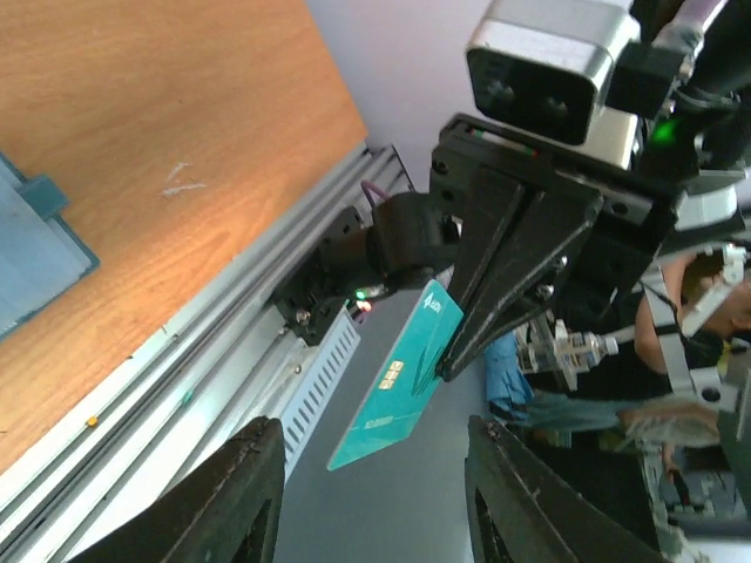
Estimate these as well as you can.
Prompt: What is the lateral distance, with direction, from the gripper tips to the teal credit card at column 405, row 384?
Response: 9 millimetres right.

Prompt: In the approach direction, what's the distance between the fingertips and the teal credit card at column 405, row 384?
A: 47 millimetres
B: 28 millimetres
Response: A: 47 millimetres

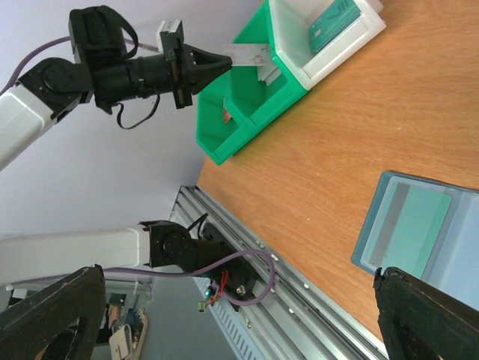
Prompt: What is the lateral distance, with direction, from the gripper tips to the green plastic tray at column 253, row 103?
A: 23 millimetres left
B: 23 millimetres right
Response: B: 23 millimetres right

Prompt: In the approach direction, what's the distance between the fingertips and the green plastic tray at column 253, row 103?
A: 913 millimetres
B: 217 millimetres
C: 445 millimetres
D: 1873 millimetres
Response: C: 445 millimetres

